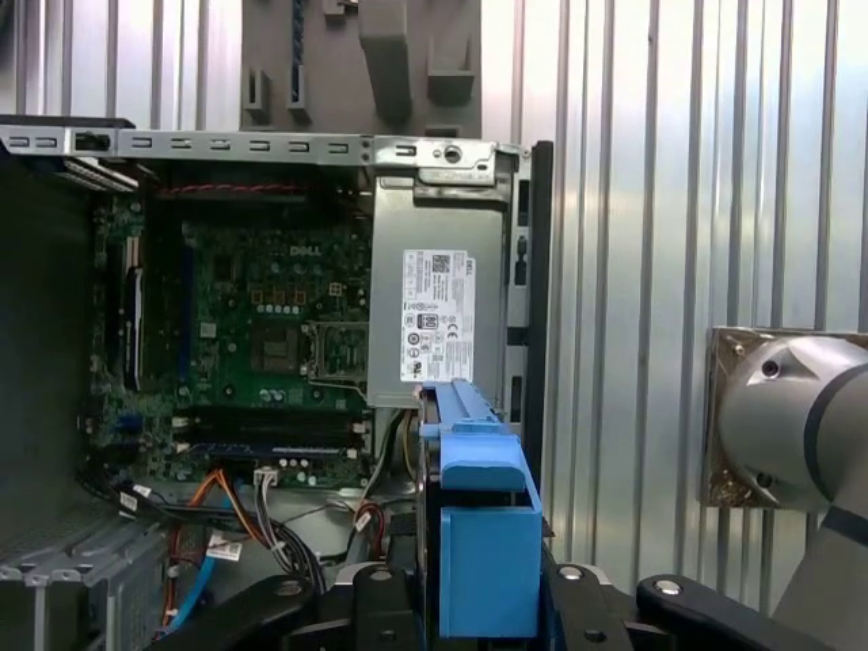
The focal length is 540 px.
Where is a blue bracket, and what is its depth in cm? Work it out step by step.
Location: (490, 543)
Endpoints: (441, 513), (540, 504)
Apparent span = √((540 - 441)² + (513 - 504)²) = 99 px
Real span ≈ 2.1 cm
Depth = focal length · real span / apparent span = 540 · 2.1 / 99 = 11.5 cm
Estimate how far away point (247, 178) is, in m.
0.313
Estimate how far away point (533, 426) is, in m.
0.304
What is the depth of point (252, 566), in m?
0.477
